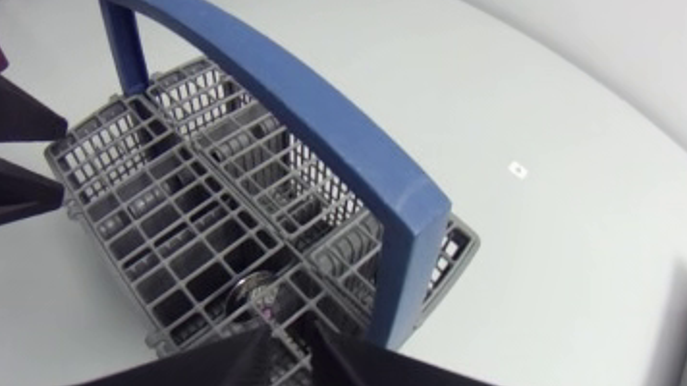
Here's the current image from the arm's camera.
Query: How far back from the lens is point column 616, row 110? Answer in a sentence.
Result: Point column 616, row 110 is at a depth of 19.7 inches.
Query: How far back from the lens is point column 371, row 234? Answer in a sentence.
Result: Point column 371, row 234 is at a depth of 8.3 inches.
Query: How far back from the lens is point column 518, row 199? Answer in a sentence.
Result: Point column 518, row 199 is at a depth of 15.3 inches.
Query: How far back from the lens is point column 311, row 37? Answer in a sentence.
Result: Point column 311, row 37 is at a depth of 20.3 inches.
